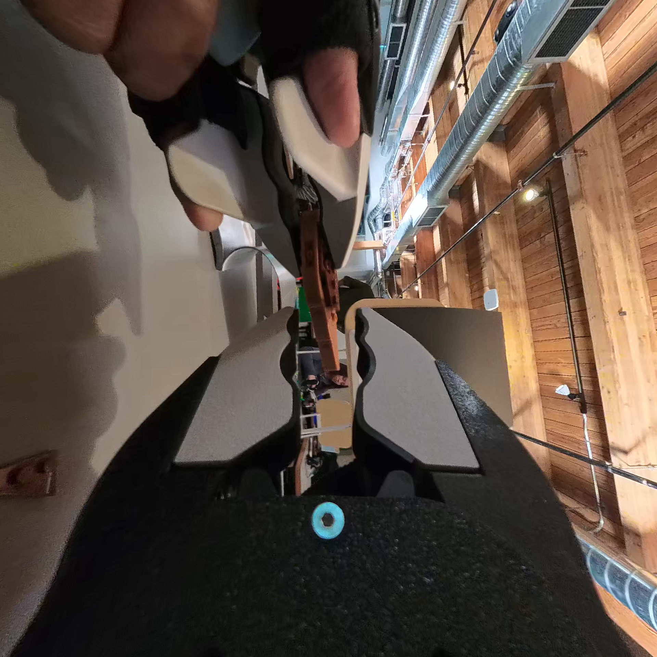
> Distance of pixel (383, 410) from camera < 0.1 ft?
no
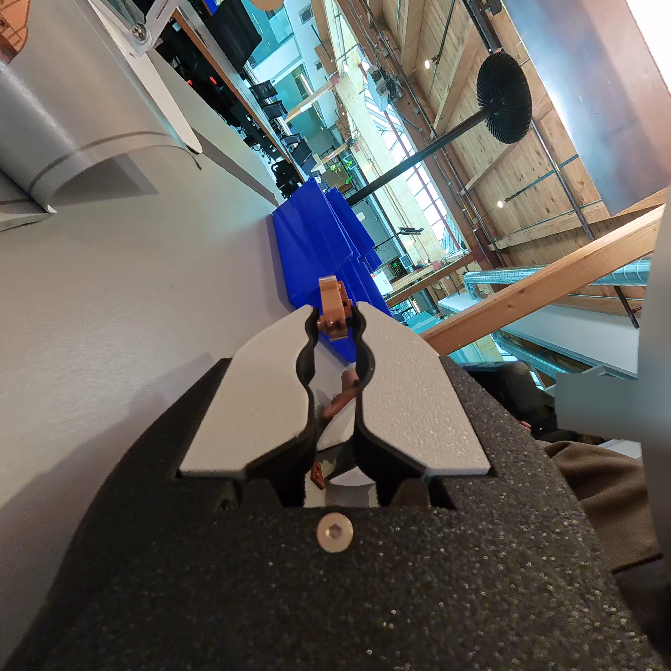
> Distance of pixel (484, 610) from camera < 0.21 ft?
yes
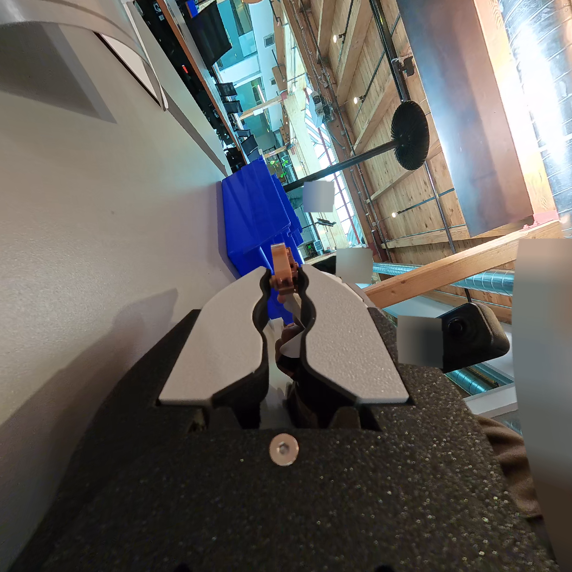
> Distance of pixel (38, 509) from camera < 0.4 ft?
yes
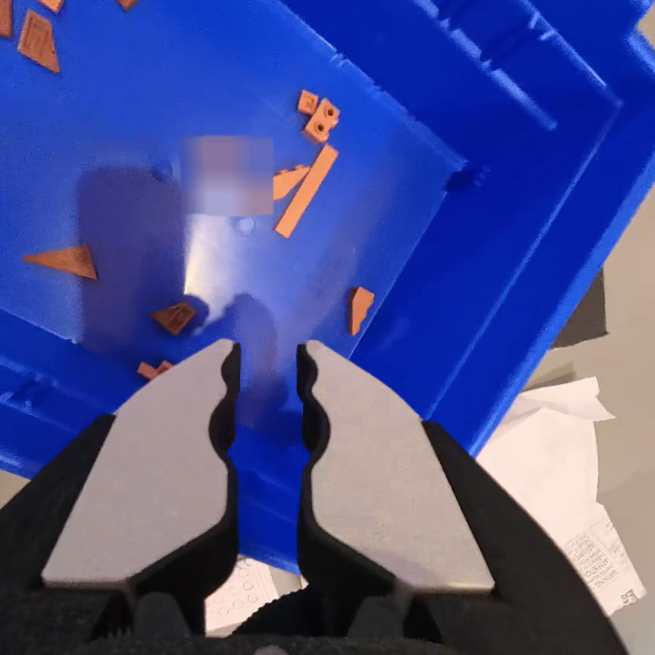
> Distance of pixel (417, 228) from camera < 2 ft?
yes
